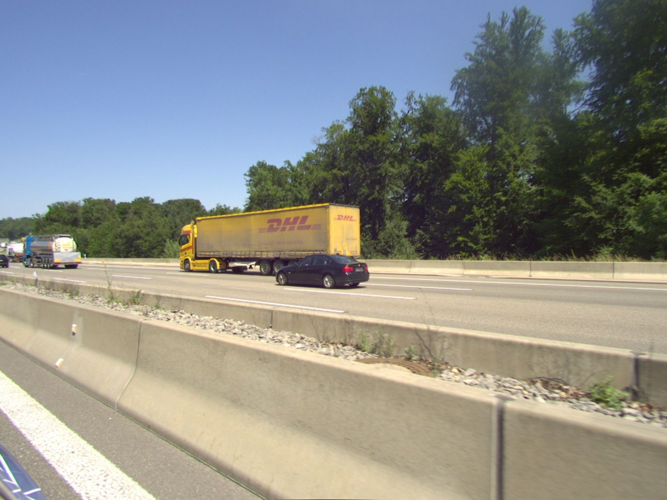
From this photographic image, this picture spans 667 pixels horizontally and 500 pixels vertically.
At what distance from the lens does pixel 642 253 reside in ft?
104

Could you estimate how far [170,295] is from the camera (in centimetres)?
1533

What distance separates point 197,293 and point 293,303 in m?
5.64

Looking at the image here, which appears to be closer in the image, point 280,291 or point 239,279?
point 280,291

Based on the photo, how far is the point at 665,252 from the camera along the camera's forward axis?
32.2 metres

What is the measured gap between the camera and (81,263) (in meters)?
41.0

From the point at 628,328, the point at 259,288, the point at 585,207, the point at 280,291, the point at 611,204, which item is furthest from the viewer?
the point at 585,207

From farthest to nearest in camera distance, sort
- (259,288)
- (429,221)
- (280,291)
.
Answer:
(429,221)
(259,288)
(280,291)

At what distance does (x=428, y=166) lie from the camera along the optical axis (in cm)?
6783

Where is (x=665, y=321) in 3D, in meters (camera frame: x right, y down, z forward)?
(6.78, 1.43, 8.59)

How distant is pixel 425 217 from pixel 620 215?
1089 inches

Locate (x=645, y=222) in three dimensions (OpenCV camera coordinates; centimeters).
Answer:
(2125, -185, 2861)

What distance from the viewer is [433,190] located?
67270mm

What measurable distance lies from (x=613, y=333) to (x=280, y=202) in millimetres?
69295

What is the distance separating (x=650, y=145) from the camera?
3484 cm

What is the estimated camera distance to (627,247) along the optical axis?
108 feet

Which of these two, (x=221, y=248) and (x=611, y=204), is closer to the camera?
(x=221, y=248)

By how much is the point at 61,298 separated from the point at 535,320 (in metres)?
9.87

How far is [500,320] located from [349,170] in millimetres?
64526

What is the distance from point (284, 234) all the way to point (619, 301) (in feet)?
55.6

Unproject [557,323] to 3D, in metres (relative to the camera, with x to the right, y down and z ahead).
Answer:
(4.44, 1.43, 8.30)

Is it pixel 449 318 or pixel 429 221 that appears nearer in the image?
pixel 449 318

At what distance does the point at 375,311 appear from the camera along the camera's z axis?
10472 mm
